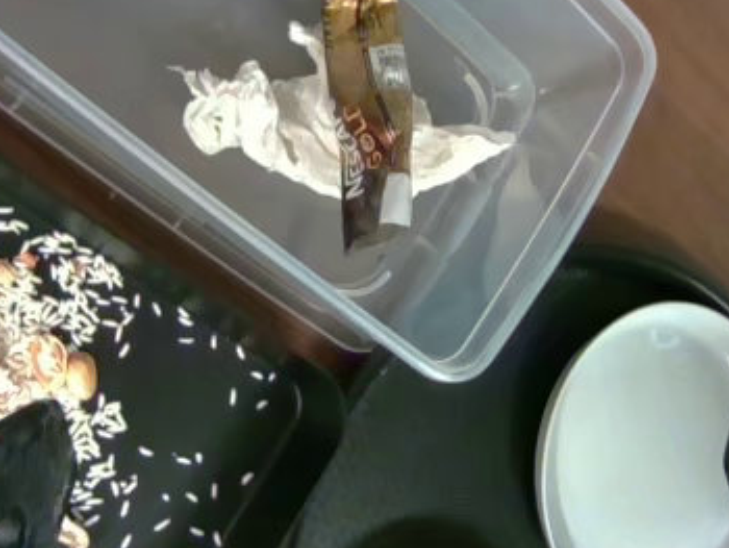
Input: The tray @ (259, 440) is the target. How far do I shift sideways and vertically to align, in mm? Leave out the unit. Count right and up as positive.
Output: (-68, -169)
Input: Looking down the gripper's axis, how far ahead of the tips is the tray @ (259, 440), in mm? Leave out the unit.
Output: 161
